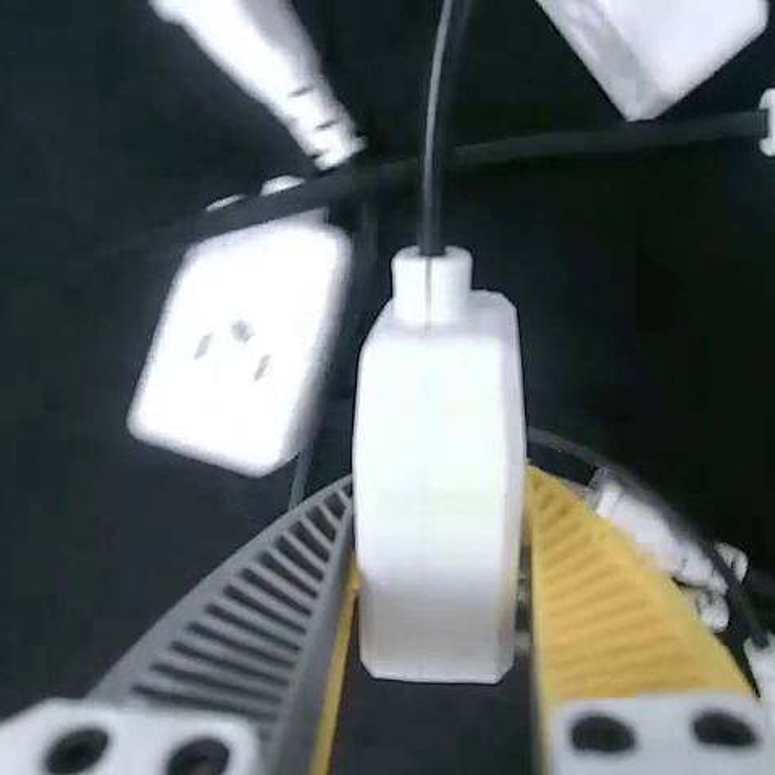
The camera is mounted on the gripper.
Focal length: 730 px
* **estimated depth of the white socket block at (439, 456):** 4.1 inches
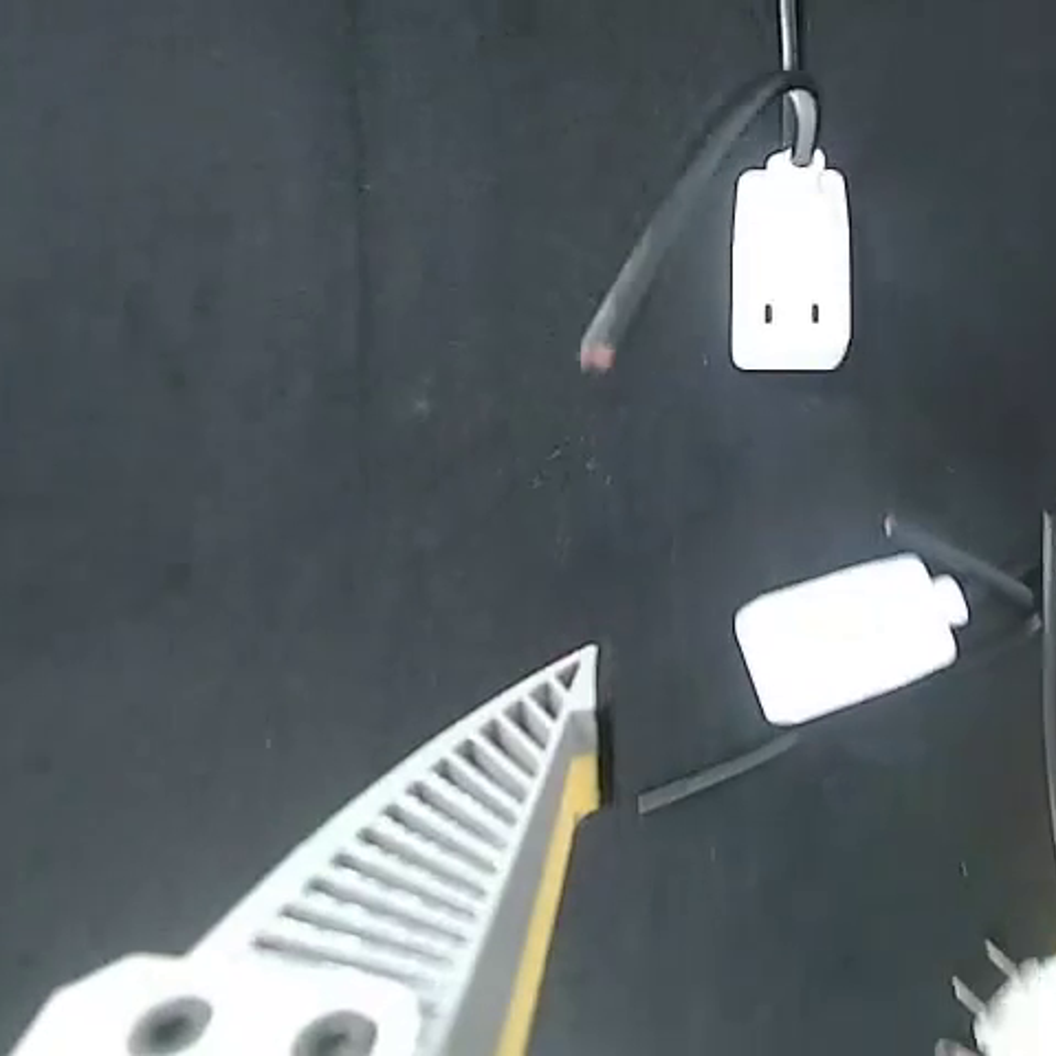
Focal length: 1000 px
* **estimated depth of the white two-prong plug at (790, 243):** 9.5 inches
